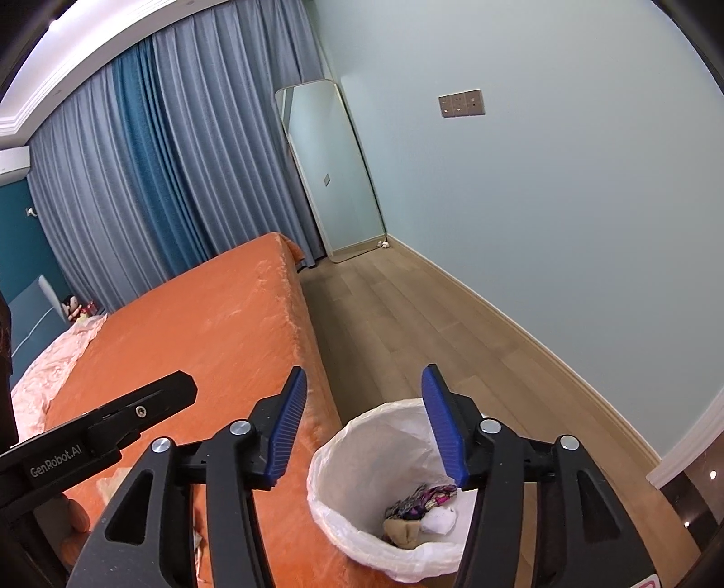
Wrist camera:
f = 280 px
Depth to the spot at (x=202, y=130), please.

Looks like 142.9 centimeters.

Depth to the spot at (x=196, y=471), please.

Looks like 6.1 centimeters.

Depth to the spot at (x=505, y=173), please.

Looks like 76.0 centimeters.

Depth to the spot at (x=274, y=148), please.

Looks like 167.5 centimeters.

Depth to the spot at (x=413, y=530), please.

Looks like 33.9 centimeters.

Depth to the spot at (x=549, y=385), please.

Looks like 81.2 centimeters.

